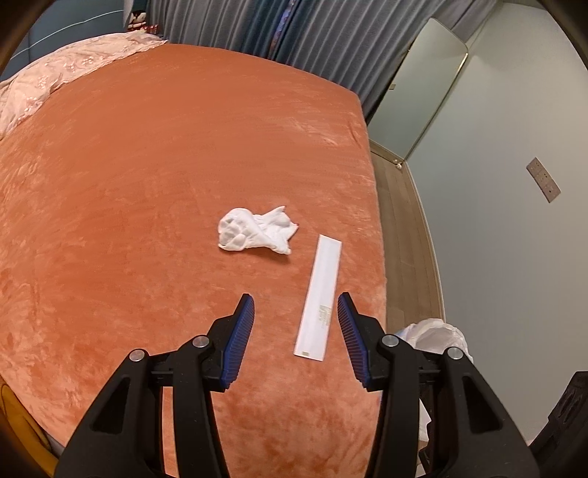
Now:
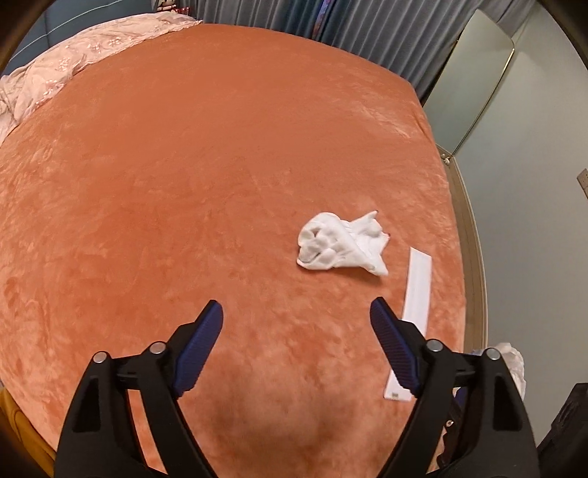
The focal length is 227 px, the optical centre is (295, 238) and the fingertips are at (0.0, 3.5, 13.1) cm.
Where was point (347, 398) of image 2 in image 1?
[259, 351]
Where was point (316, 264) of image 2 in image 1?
[232, 246]
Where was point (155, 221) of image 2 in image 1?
[120, 220]
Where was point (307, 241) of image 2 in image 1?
[224, 229]
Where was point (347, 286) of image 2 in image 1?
[258, 263]
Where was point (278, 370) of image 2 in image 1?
[202, 323]
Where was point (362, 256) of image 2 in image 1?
[265, 238]
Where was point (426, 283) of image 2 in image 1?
[334, 263]
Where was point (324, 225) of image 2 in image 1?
[236, 217]
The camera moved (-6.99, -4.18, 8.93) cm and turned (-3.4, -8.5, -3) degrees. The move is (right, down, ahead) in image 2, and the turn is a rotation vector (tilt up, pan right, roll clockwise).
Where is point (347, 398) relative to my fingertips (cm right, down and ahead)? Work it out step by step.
Same point in image 1: (259, 351)
Lens distortion: too large to triangulate
Estimated depth ≈ 19.9 cm
Right of the camera ≈ 5.8 cm
Down from the camera ≈ 17.5 cm
From the fingertips = (right, down, depth) - fingertips = (5.8, 17.5, 19.9) - (0.0, 3.5, 13.1) = (5.8, 14.0, 6.8) cm
Would the fingertips close on that exact spot? no
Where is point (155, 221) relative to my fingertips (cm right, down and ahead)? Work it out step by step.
Same point in image 1: (120, 220)
Lens distortion: too large to triangulate
Estimated depth ≈ 24.3 cm
Right of the camera ≈ -17.3 cm
Down from the camera ≈ -2.2 cm
From the fingertips = (right, down, depth) - fingertips = (-17.3, -2.2, 24.3) - (0.0, 3.5, 13.1) = (-17.3, -5.7, 11.2) cm
Would the fingertips close on that exact spot? no
